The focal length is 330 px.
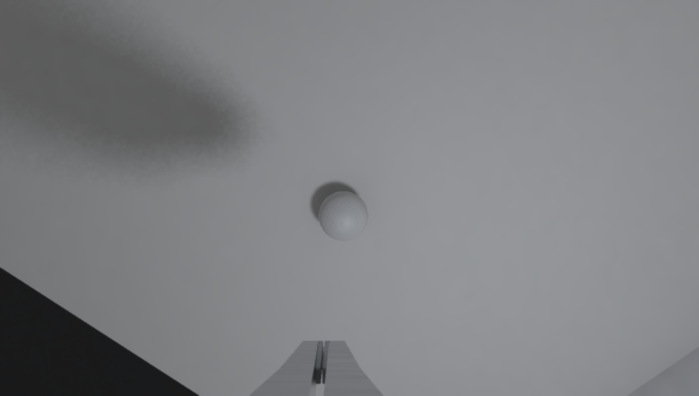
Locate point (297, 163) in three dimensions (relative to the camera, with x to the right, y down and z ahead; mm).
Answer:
(-63, -42, 399)

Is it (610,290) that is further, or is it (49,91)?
(610,290)

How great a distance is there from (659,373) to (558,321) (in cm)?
19.6

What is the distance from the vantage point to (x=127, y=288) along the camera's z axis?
44.4 centimetres

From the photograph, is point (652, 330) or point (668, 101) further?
point (652, 330)

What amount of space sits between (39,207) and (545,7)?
64.0 centimetres

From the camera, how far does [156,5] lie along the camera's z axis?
34.8 cm

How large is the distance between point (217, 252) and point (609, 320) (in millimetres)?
558

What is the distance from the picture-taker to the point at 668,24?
1.184 feet

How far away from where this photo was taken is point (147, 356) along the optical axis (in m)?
0.476

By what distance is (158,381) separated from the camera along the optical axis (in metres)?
1.417

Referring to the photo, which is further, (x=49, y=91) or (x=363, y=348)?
(x=363, y=348)

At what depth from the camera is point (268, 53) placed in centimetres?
36.3

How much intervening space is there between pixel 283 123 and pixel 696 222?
546 mm

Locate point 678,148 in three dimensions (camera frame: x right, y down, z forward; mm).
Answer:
(402, -61, 400)

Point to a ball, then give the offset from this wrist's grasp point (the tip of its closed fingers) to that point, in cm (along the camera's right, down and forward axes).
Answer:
(343,215), offset (0.5, -5.0, 20.6)

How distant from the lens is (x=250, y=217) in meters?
0.418

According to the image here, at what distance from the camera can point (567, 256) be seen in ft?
1.445
